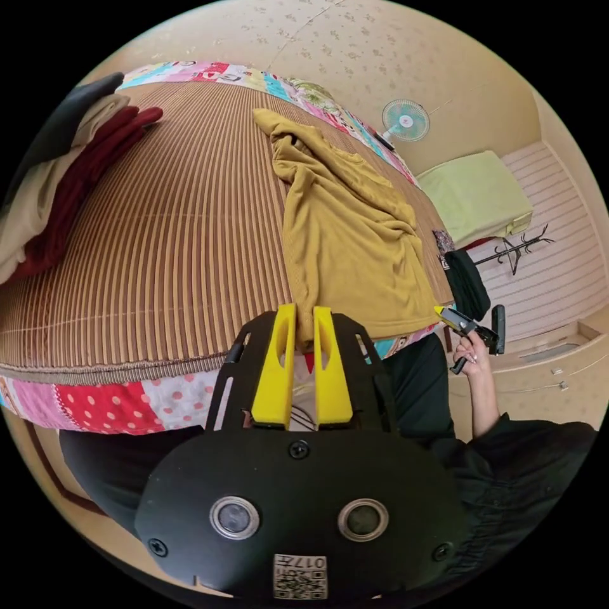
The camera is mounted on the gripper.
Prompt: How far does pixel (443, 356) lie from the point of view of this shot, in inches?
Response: 18.1 in, roughly.

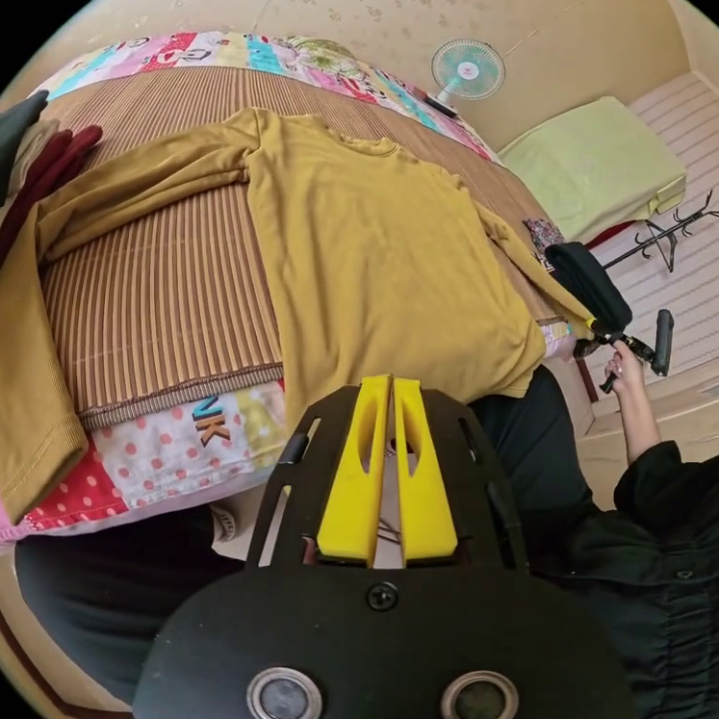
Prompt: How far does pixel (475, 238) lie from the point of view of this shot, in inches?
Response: 18.4 in, roughly.

